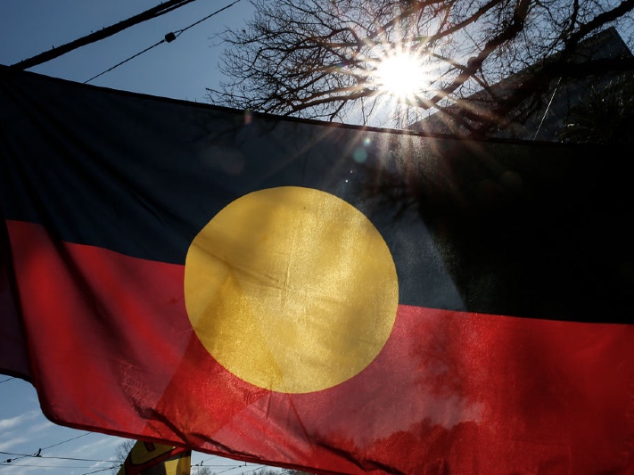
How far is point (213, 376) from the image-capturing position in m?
2.69

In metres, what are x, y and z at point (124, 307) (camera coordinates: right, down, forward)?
(-0.93, 0.34, 2.82)

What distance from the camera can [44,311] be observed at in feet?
9.00

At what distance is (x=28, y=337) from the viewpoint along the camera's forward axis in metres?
2.69

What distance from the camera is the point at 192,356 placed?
273 centimetres

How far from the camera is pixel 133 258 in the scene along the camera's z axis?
292 cm

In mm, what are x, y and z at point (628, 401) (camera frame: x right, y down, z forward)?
(1370, 722, 2559)

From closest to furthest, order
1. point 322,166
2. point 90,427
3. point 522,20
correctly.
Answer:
point 90,427 < point 322,166 < point 522,20

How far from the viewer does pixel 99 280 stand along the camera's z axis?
2.87 meters

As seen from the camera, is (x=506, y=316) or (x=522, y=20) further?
(x=522, y=20)

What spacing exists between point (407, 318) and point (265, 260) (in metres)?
0.75

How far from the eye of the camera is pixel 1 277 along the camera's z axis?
9.49 feet

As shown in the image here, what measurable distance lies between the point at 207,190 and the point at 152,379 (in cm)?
98

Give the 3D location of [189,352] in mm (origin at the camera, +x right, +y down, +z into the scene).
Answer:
(-600, 541, 2739)

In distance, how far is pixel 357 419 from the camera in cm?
261

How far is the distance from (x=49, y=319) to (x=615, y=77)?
23.3ft

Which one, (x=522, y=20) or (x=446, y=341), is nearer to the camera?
(x=446, y=341)

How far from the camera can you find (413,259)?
2945mm

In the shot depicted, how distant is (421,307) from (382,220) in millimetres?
481

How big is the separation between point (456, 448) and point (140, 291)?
65.1 inches

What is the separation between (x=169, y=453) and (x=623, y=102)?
270 inches

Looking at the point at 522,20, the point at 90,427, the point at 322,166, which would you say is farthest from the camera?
the point at 522,20
